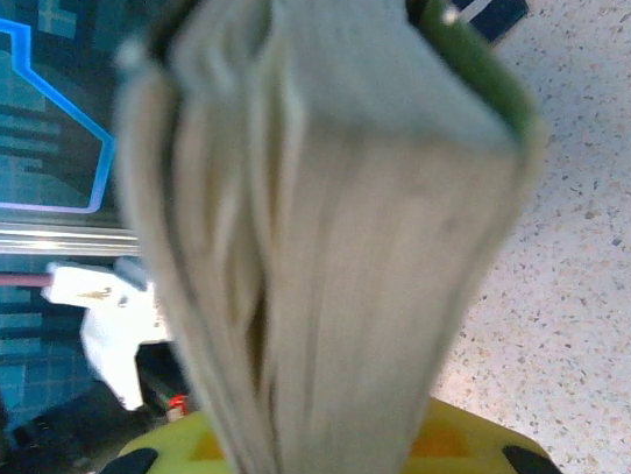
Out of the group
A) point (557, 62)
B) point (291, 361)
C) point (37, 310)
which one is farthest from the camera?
point (37, 310)

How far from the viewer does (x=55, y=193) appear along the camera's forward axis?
2.394 feet

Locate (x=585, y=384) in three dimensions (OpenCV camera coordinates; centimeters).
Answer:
(12.6, 6.9, 21.1)

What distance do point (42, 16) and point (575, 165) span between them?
1.663ft

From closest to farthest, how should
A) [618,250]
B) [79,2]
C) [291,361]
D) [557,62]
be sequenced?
[291,361] → [618,250] → [557,62] → [79,2]

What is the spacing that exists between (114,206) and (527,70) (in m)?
0.72

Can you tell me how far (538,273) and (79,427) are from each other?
10.06 inches

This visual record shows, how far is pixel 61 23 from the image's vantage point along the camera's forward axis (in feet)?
1.54

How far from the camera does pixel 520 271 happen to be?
9.54 inches

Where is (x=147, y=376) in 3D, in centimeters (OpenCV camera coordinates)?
(-9.7, 8.1, 26.5)

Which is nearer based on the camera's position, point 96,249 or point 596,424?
point 596,424

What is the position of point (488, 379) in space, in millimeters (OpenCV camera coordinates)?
(98, 80, 256)

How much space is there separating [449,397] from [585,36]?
212mm

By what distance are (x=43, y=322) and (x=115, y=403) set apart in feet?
2.03

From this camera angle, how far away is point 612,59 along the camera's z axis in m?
0.21

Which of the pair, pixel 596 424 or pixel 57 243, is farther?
pixel 57 243

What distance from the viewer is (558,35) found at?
0.23 meters

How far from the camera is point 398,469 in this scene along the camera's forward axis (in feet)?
0.19

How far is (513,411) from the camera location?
24.1 cm

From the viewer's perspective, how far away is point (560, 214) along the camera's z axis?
0.738 feet

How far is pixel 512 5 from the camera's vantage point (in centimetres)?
25.1

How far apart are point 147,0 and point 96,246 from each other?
20.36 inches

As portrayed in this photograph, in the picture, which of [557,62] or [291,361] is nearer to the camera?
[291,361]
